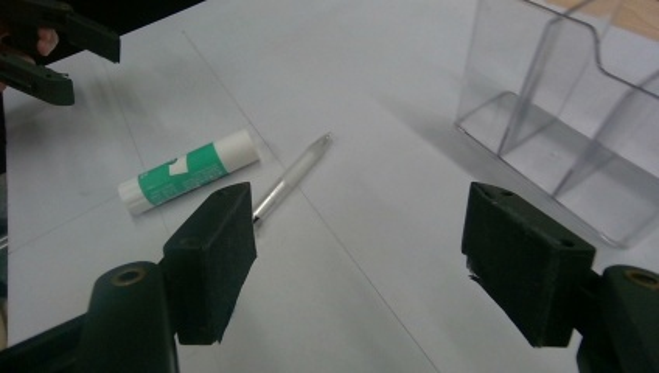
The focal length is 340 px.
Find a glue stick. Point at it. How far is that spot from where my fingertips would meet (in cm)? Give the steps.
Where the fingertips would meet: pixel (355, 212), depth ≈ 11.2 cm
Glue stick: pixel (227, 154), depth ≈ 23.6 cm
Forward = object depth - fingertip depth = 23.6 - 11.2 = 12.4 cm
Right of the fingertips ≈ -7.9 cm
Down from the fingertips ≈ -3.1 cm
Straight-line distance = sqrt(forward^2 + right^2 + down^2) = sqrt(12.4^2 + (-7.9)^2 + (-3.1)^2) = 15.0 cm
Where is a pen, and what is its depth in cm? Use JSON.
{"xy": [299, 170], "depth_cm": 24.1}
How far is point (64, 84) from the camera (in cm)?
21.9
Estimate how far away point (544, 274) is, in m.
0.069
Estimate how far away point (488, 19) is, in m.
0.173
